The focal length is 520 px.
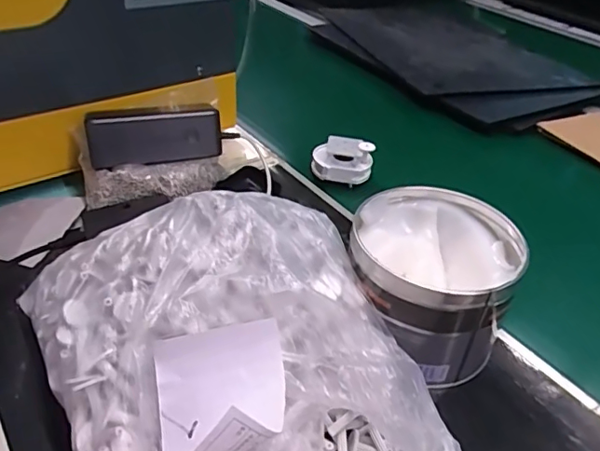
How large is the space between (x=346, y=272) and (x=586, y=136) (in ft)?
1.928

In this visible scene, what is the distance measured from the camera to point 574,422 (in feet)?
1.254

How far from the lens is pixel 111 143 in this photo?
500 millimetres

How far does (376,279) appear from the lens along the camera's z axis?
36.9cm

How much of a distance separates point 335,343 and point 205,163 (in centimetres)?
27.9

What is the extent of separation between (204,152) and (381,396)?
33.0 cm

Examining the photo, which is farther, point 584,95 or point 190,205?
point 584,95

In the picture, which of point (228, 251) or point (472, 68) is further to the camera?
point (472, 68)

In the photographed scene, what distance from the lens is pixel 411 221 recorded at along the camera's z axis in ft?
1.446

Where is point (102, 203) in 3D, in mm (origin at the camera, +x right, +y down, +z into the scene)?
(-191, -21, 501)

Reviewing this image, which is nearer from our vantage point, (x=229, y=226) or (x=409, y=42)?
(x=229, y=226)

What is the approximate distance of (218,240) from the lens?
0.340 m

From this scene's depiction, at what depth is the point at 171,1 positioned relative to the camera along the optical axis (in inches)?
21.49

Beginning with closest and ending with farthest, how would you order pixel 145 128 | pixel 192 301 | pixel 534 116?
pixel 192 301
pixel 145 128
pixel 534 116

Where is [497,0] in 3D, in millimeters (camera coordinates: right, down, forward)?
(553, -628, 1452)

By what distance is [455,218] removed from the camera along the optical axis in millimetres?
432

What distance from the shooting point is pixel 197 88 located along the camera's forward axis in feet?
1.931

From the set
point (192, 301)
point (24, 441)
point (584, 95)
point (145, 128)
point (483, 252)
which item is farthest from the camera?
point (584, 95)

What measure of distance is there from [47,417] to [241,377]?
0.157m

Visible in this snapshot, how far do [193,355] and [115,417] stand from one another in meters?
0.054

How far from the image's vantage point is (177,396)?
0.300 m

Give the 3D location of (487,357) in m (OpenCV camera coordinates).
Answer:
(0.150, 0.105, 0.415)

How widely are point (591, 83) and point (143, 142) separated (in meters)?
0.787
